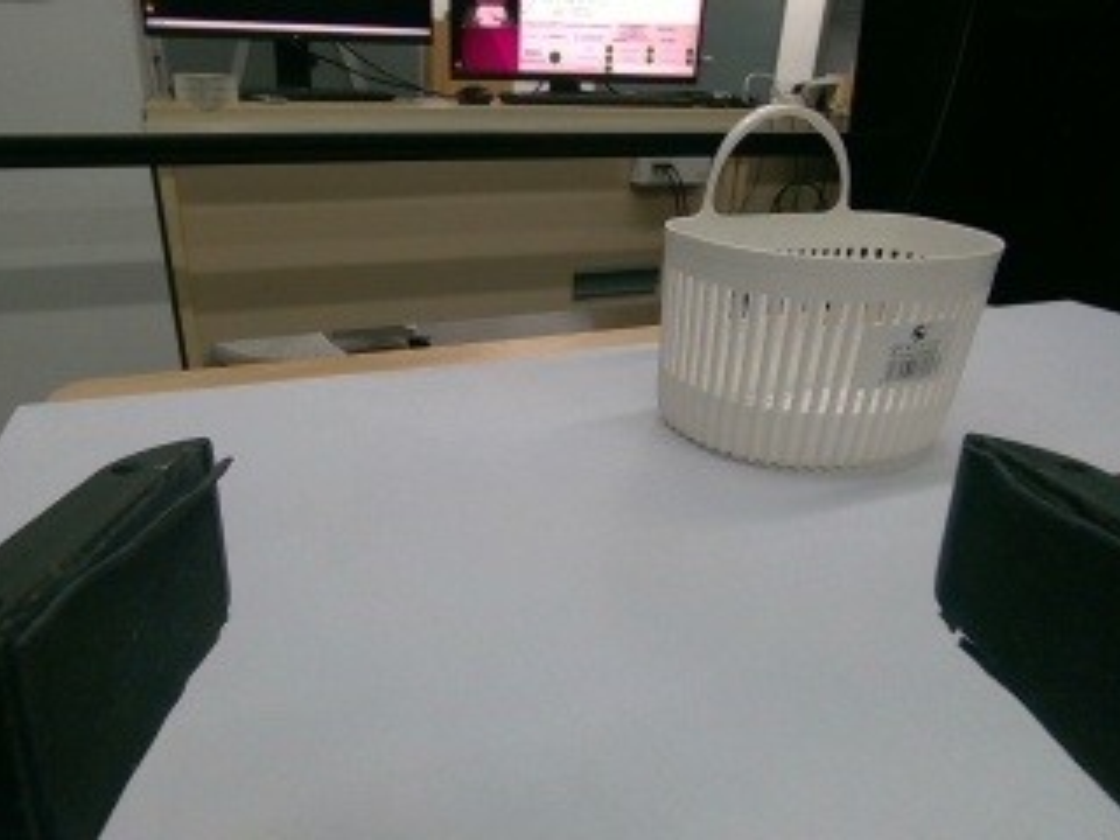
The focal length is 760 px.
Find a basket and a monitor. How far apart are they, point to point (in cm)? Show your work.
Basket: pixel (824, 306), depth ≈ 31.3 cm
Monitor: pixel (554, 43), depth ≈ 173.4 cm
Offset in the image plane ≈ 81.5 cm
Depth offset = 173.4 - 31.3 = 142.1 cm
Distance = sqrt(offset in the image plane^2 + depth offset^2) = sqrt(81.5^2 + 142.1^2) = 163.8 cm
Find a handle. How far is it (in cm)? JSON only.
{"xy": [771, 113], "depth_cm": 38.3}
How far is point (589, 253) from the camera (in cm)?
162.3
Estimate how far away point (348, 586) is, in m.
0.27
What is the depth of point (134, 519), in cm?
7.3
